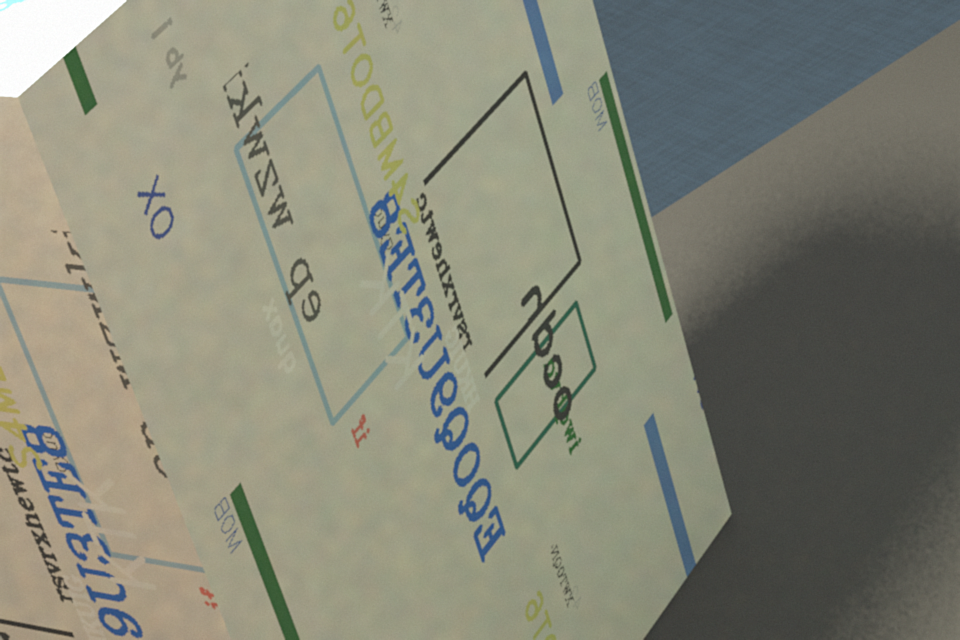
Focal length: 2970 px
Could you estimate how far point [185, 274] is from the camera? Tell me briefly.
Roughly 0.525 m.
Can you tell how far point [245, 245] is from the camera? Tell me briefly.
Point [245, 245] sits about 0.539 m away.
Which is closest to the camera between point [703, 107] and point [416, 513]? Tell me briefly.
Point [416, 513] is closest.
